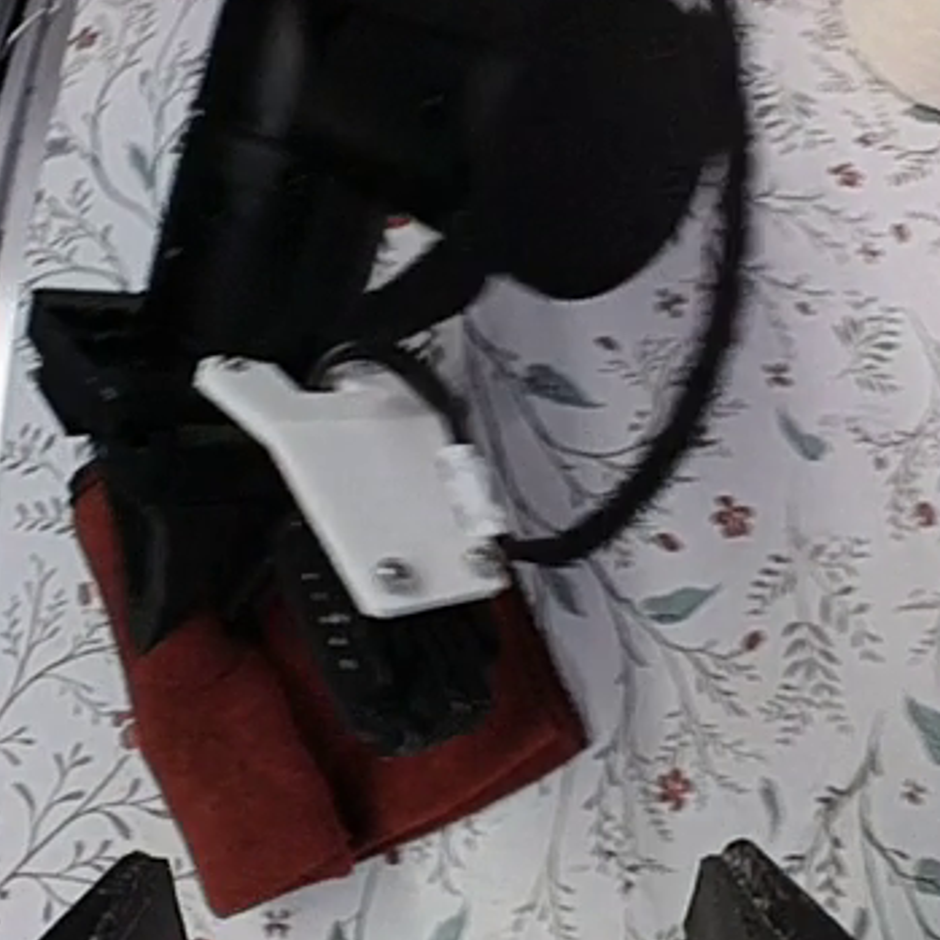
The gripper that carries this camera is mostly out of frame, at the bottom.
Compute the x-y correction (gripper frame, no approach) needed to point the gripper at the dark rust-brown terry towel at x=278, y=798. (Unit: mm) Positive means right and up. [-42, -111]
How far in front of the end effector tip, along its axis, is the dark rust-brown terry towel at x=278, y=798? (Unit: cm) 11.3
